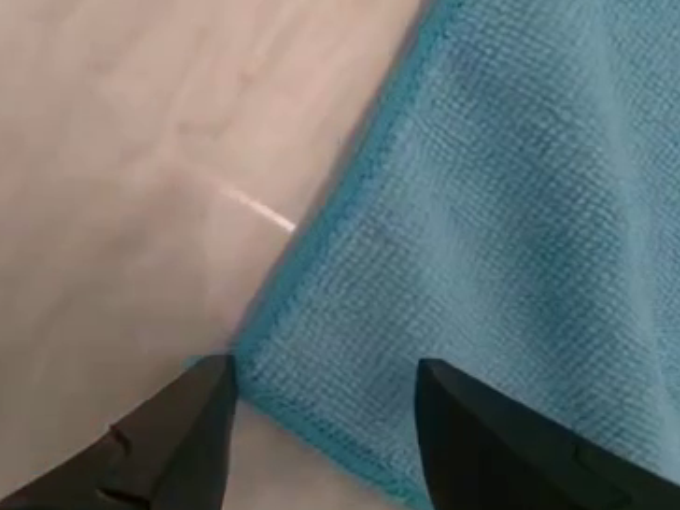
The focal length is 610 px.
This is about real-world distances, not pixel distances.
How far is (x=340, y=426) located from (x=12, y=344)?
61 millimetres

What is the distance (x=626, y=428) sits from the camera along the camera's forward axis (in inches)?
5.25

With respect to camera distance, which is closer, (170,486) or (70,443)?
(170,486)

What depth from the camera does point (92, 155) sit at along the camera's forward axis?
104mm

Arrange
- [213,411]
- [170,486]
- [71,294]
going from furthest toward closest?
[71,294] > [213,411] > [170,486]

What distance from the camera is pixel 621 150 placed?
135 mm

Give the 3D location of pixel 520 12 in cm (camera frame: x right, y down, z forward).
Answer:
(3.5, -4.8, 12.5)

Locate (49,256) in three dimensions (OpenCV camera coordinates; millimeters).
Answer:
(-51, 0, 101)

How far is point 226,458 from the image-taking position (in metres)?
0.09

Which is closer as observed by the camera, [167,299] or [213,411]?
[213,411]

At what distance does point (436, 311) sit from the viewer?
0.12 metres

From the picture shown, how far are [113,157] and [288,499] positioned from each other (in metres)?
0.07

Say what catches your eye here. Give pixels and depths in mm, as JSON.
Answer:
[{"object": "cloth", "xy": [327, 370], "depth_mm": 114}]

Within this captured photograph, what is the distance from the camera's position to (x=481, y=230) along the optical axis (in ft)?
0.42

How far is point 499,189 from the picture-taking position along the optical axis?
13.0 cm

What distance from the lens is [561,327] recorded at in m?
0.13

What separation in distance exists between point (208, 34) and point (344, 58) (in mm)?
26
